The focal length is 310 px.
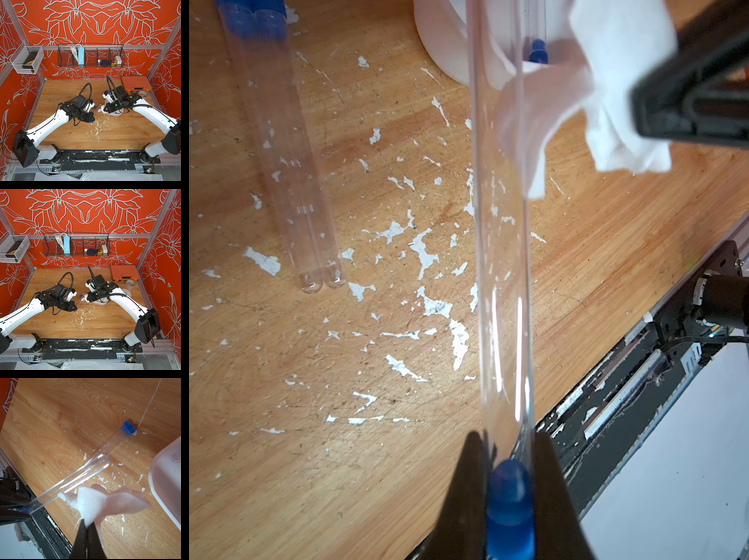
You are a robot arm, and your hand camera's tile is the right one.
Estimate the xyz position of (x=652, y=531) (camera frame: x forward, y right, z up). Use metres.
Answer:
(0.389, 0.241, -0.309)

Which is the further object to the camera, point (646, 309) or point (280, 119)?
point (646, 309)

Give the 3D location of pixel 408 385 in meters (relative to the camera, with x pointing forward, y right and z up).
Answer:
(0.250, -0.044, -0.075)

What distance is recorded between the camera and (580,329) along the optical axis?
31.3cm

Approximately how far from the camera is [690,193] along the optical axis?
369mm

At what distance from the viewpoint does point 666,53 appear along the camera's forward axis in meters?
0.071

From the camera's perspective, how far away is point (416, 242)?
0.795ft

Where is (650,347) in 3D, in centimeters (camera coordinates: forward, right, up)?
(36.3, 22.5, -7.8)

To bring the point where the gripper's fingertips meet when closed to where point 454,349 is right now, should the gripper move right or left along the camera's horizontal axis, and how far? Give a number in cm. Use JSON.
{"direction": "left", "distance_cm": 2.5}

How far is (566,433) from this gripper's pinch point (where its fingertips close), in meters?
0.258

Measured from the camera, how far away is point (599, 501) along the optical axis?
34.4 centimetres

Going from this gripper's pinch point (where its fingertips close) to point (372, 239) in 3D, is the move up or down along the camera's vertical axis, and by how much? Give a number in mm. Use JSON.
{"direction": "up", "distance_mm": 75}

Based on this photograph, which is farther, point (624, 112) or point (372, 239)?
point (372, 239)

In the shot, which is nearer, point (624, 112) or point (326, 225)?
point (624, 112)

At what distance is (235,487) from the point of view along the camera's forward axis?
0.705 ft

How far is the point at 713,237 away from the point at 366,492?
0.490 m

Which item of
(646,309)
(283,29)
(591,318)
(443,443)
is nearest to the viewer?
(283,29)

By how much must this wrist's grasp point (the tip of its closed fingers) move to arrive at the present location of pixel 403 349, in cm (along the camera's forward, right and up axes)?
(15.1, -6.1, -0.1)

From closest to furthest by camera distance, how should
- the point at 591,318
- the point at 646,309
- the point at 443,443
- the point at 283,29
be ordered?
the point at 283,29 < the point at 443,443 < the point at 591,318 < the point at 646,309

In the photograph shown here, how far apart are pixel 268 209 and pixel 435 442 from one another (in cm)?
19.5

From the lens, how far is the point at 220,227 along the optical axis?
20.0 cm

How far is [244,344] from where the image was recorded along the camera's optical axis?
21.0cm

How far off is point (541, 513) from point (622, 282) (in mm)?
312

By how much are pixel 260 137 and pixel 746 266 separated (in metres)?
0.614

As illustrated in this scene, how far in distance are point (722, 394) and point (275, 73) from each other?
62.3cm

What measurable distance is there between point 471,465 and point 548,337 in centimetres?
23.0

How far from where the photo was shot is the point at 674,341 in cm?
37.2
